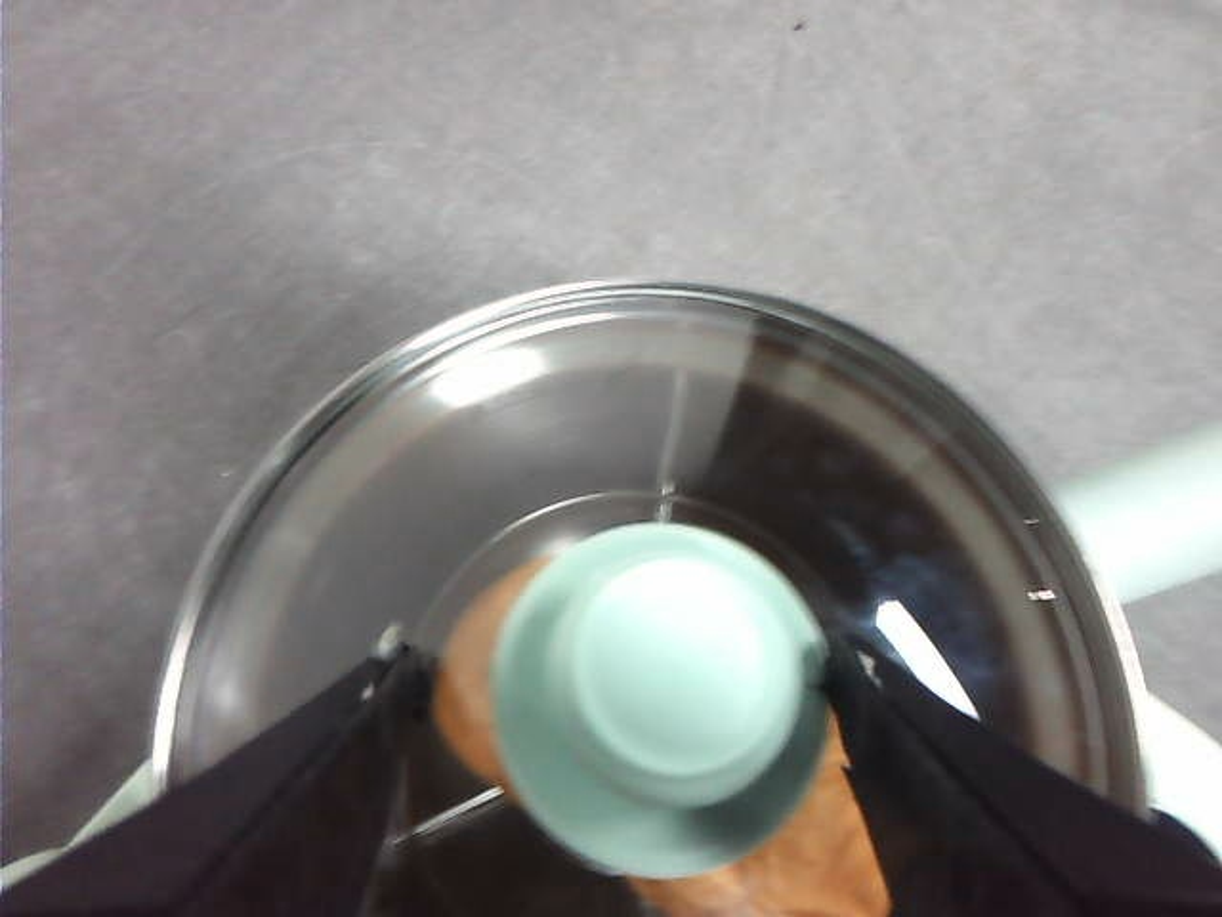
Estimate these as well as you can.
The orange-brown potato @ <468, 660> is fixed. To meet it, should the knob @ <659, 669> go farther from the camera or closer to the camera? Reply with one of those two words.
farther

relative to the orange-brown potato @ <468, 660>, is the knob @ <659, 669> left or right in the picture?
right

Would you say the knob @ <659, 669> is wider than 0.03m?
yes

